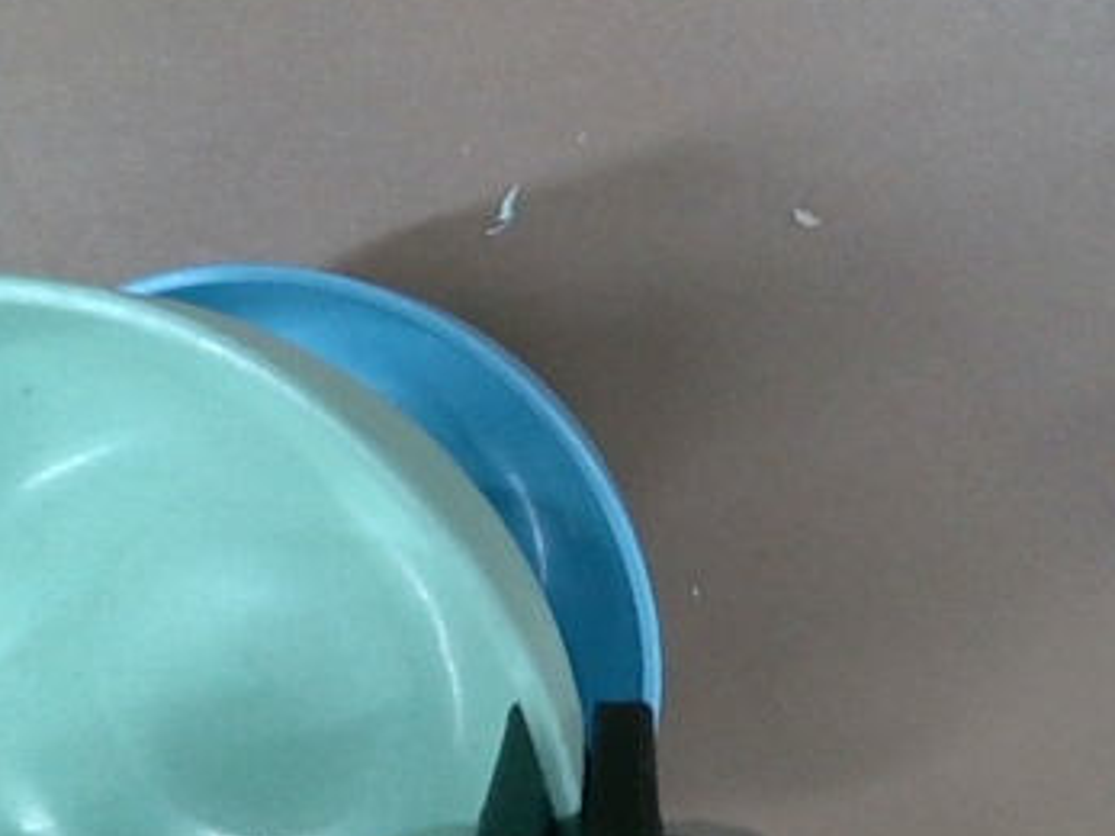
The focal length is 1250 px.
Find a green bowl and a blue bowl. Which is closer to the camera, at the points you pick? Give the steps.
Green bowl: at (56, 602), depth ≈ 18.0 cm
Blue bowl: at (483, 406), depth ≈ 22.4 cm
Compare the depths: 18.0 < 22.4
Closer to the camera: green bowl
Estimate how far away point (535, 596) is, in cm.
15.1
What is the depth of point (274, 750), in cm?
18.2
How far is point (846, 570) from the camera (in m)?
0.253
